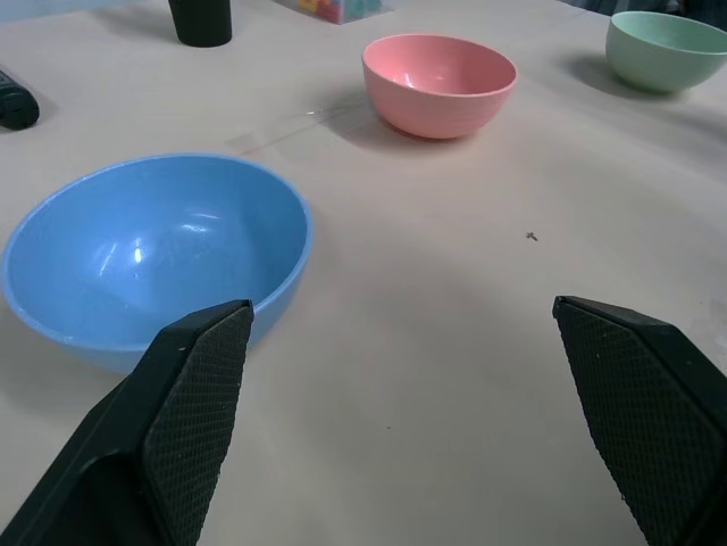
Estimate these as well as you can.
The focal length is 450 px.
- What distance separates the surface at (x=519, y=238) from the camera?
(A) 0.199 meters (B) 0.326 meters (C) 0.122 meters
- B
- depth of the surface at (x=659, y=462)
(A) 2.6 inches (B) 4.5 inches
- A
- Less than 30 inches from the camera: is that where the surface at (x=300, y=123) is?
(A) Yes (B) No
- A
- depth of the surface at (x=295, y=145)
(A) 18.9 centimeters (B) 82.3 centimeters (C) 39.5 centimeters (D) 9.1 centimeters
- C
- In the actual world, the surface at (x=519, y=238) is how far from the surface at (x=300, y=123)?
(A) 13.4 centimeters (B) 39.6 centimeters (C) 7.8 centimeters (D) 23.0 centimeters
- D
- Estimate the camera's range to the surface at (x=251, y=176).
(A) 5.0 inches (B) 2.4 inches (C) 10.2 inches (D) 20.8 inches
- C
